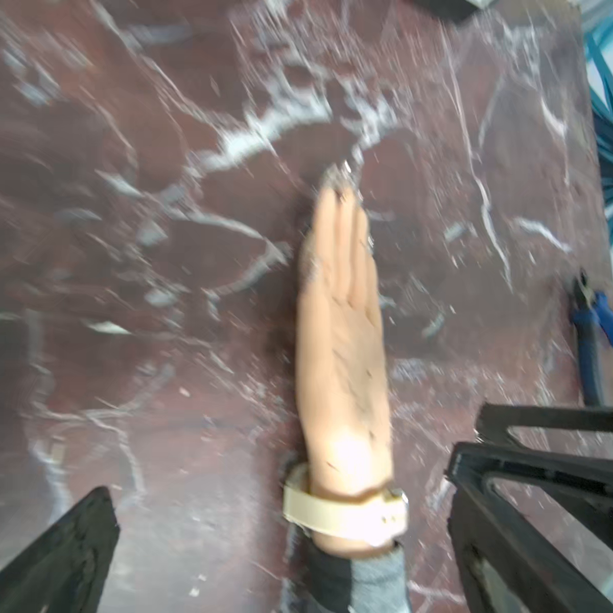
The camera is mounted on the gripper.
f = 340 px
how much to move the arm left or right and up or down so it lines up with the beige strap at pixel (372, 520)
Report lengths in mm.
45 mm right, then 75 mm down
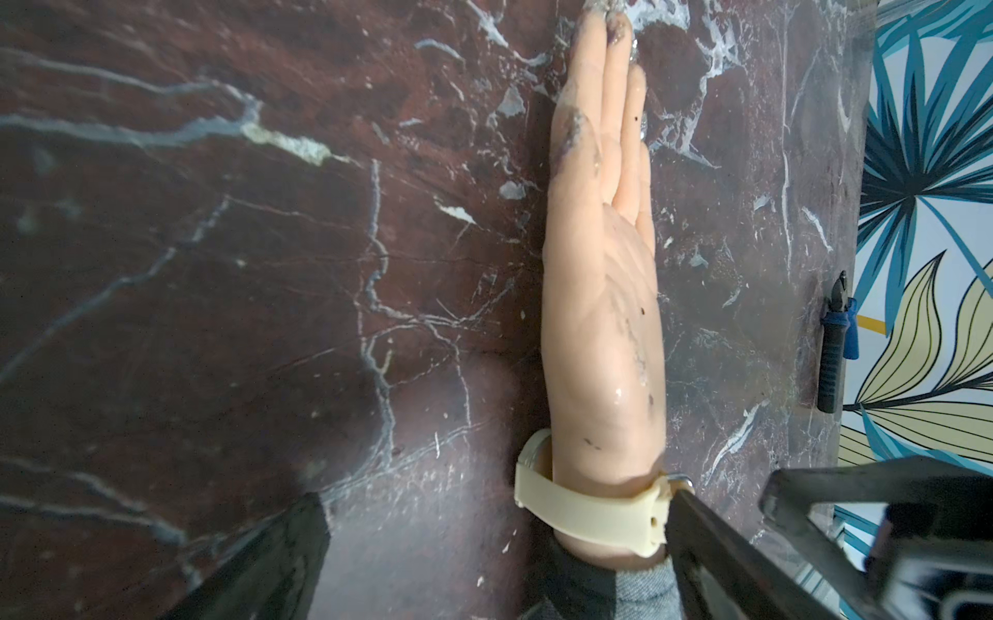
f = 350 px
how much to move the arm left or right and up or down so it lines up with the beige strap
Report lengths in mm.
43 mm right, then 24 mm down
